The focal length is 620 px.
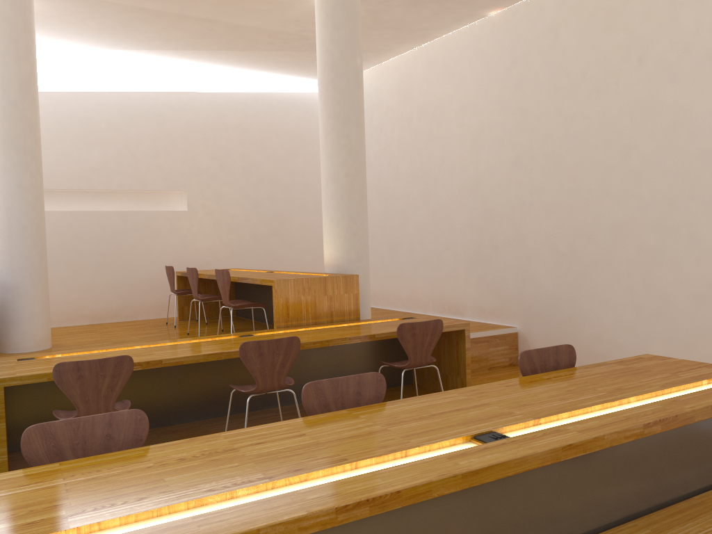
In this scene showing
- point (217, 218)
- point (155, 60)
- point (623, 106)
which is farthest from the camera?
point (217, 218)

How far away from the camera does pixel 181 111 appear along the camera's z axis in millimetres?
8030

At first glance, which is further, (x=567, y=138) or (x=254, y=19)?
(x=254, y=19)

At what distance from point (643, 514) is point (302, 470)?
1.21m

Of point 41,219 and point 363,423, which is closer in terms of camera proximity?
point 363,423

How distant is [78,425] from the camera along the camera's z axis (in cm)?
204

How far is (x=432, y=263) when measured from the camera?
7210 millimetres

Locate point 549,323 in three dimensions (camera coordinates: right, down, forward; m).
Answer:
(1.79, 0.52, 5.70)

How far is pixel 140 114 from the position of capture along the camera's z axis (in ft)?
25.5

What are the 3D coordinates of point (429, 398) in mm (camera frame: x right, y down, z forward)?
(296, 531, 2486)

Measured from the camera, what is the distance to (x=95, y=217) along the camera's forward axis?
7537 millimetres

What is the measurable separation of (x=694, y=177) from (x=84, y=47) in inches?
253

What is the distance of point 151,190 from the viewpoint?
7934mm

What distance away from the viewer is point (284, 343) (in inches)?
145

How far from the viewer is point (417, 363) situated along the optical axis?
14.0ft

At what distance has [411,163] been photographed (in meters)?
7.48

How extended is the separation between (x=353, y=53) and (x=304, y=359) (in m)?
2.79

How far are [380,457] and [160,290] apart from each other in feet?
21.8

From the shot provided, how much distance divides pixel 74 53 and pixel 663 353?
701 centimetres

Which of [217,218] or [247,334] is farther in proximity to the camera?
[217,218]

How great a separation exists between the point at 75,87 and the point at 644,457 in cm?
753

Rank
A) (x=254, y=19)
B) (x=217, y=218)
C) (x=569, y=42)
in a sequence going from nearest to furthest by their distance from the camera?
(x=569, y=42), (x=254, y=19), (x=217, y=218)

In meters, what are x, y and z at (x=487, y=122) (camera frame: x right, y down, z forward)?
(1.34, -1.47, 6.30)
